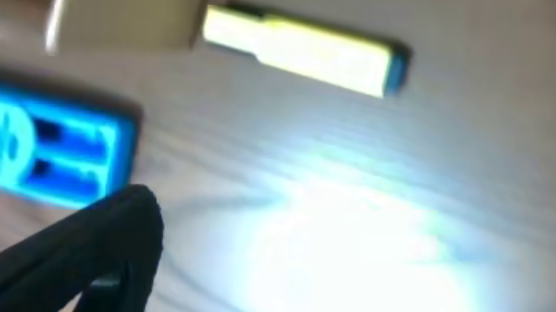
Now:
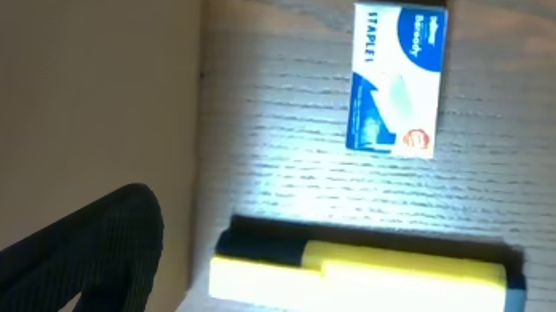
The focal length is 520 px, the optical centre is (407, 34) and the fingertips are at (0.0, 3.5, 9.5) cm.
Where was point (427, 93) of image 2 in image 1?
out of view
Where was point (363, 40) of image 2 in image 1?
out of view
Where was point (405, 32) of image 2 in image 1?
out of view
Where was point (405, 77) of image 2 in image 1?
out of view
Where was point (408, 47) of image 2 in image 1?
out of view
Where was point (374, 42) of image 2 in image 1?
out of view
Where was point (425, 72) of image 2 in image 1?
out of view
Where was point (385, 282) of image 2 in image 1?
[313, 42]
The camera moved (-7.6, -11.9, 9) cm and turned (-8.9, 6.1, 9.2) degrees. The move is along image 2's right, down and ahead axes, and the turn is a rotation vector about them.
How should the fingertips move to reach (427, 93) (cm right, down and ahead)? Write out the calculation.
Same point in image 1: out of view, so can't triangulate
Estimated depth: about 17.5 cm
Right of the camera = (x - centre x) * depth / focal length = (427 - 407) * 17.5 / 520 = 0.7 cm
Down from the camera = (y - centre y) * depth / focal length = (93 - 34) * 17.5 / 520 = 2.0 cm
Offset = (right, down, depth) - fingertips = (0.7, 2.0, 17.5) - (0.0, 3.5, 9.5) = (0.7, -1.5, 8.0) cm
If I closed now, would that point be between the fingertips? no
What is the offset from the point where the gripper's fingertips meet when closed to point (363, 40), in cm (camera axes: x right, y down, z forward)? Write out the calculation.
Same point in image 1: out of view, so can't triangulate
Estimated depth: about 17.3 cm
Right of the camera = (x - centre x) * depth / focal length = (363 - 407) * 17.3 / 520 = -1.5 cm
Down from the camera = (y - centre y) * depth / focal length = (40 - 34) * 17.3 / 520 = 0.2 cm
Offset = (right, down, depth) - fingertips = (-1.5, 0.2, 17.3) - (0.0, 3.5, 9.5) = (-1.5, -3.3, 7.8) cm
If I closed now, would that point be between the fingertips? no
